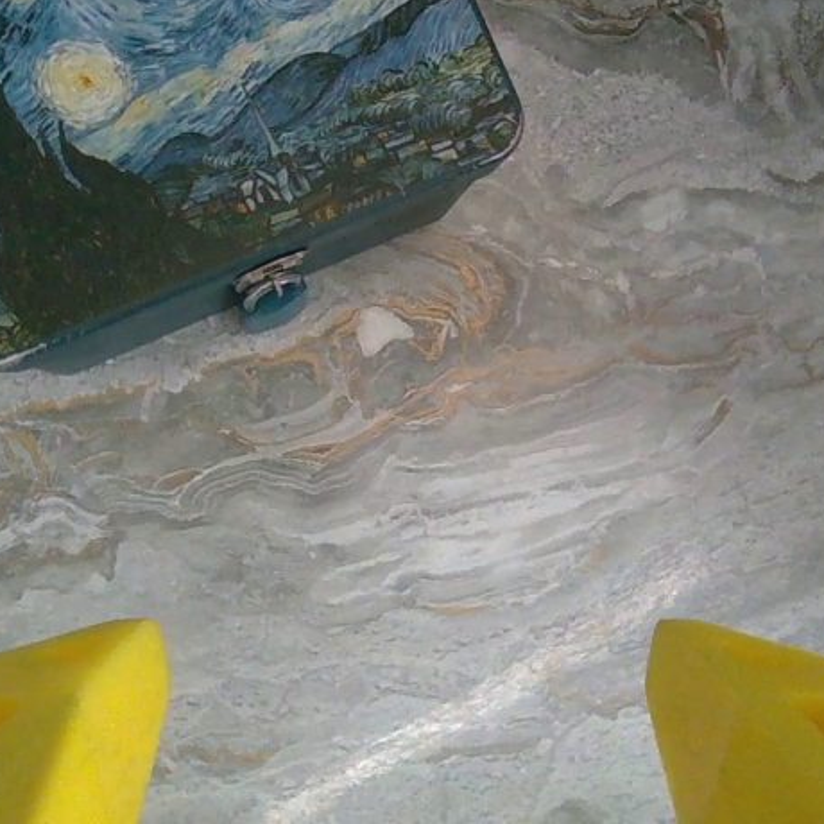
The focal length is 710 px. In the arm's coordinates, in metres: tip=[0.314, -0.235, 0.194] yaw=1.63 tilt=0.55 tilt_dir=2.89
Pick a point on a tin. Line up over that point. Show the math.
Tin: pixel (176, 108)
Going straight down, the gripper lands at: (319, 522)
Offset right in the image ≈ -0.045 m
Offset up in the image ≈ 0.120 m
Image right, in the arm's axes = (cos(yaw), sin(yaw)) = (cos(1.63), sin(1.63)) = (-0.059, 0.998)
Image up, in the arm's axes = (-sin(yaw), cos(yaw)) = (-0.998, -0.059)
Move = offset right * image right + offset up * image up = -0.045 * (-0.059, 0.998) + 0.120 * (-0.998, -0.059) = (-0.117, -0.052) m
New position = tip + move = (0.314, -0.235) + (-0.117, -0.052) = (0.197, -0.287) m
Distance to move = sqrt((-0.117)^2 + (-0.052)^2) = 0.128 m
Lined up already (within 0.02 m)? 0.128 >= 0.02, so no
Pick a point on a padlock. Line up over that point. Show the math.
Padlock: pixel (274, 298)
Going straight down, the gripper lands at: (319, 522)
Offset right in the image ≈ -0.017 m
Offset up in the image ≈ 0.078 m
Image right, in the arm's axes = (cos(yaw), sin(yaw)) = (cos(1.63), sin(1.63)) = (-0.059, 0.998)
Image up, in the arm's axes = (-sin(yaw), cos(yaw)) = (-0.998, -0.059)
Move = offset right * image right + offset up * image up = -0.017 * (-0.059, 0.998) + 0.078 * (-0.998, -0.059) = (-0.077, -0.022) m
New position = tip + move = (0.314, -0.235) + (-0.077, -0.022) = (0.237, -0.257) m
Distance to move = sqrt((-0.077)^2 + (-0.022)^2) = 0.080 m
Lined up already (within 0.02 m)? 0.080 >= 0.02, so no
